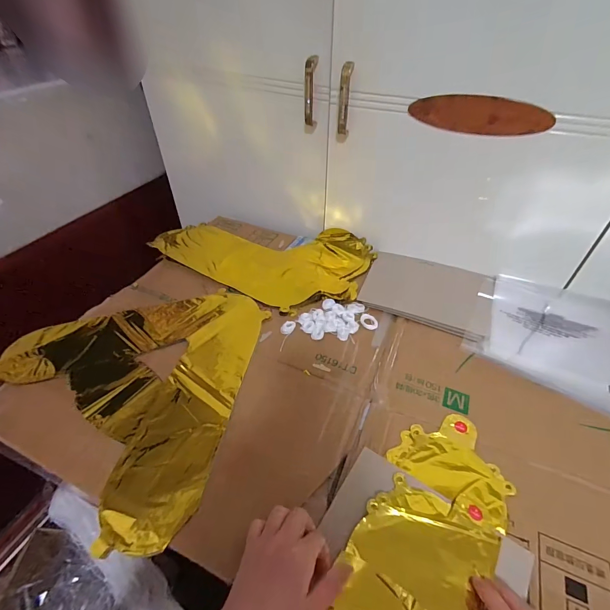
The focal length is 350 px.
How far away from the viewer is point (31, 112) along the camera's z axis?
0.771 metres

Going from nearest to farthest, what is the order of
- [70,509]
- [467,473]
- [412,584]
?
1. [412,584]
2. [467,473]
3. [70,509]

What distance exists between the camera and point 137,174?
1.099 meters

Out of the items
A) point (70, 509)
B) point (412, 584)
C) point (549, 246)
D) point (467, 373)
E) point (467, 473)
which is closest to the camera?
point (412, 584)

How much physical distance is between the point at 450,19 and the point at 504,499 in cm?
73.3

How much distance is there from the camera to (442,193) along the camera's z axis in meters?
0.645

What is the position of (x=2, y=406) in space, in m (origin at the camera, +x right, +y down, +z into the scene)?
(-0.415, 0.139, 0.478)

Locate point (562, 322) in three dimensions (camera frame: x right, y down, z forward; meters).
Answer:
(0.434, 0.029, 0.587)

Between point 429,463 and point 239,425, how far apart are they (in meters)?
0.235

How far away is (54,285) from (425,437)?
914 millimetres

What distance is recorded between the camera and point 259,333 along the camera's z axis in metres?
0.553

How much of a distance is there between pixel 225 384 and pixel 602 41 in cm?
73.6

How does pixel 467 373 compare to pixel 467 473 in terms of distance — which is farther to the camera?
pixel 467 373

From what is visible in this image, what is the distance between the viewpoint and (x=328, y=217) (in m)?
0.721

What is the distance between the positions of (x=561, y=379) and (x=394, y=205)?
0.402 m

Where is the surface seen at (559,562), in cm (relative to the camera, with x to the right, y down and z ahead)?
(25.5, 25.9, 34.9)

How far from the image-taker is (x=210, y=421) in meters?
0.445

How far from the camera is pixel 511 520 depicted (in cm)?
37.5

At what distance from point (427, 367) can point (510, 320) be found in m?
0.181

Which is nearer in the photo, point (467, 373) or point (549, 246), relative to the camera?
point (467, 373)

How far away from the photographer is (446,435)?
43.8 cm

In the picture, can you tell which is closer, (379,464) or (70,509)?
(379,464)

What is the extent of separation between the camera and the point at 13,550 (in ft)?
3.341
